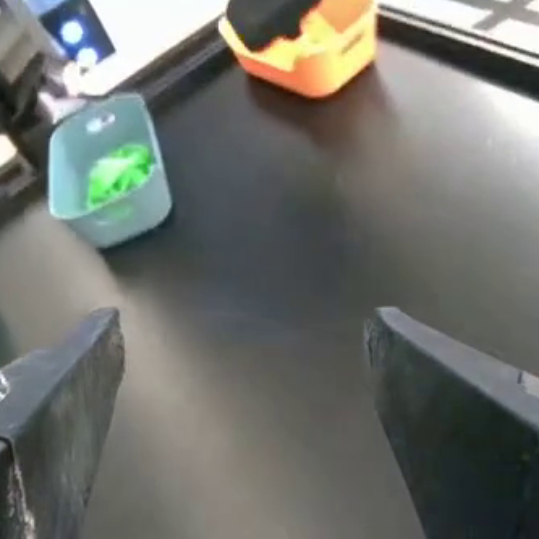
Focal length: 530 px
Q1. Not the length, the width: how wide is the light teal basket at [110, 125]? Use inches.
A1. 4.4 inches

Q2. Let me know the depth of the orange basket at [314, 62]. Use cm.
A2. 49.3 centimeters

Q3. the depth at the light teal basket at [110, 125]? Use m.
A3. 0.557 meters

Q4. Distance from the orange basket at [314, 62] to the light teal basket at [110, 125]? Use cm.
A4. 21.6 centimeters

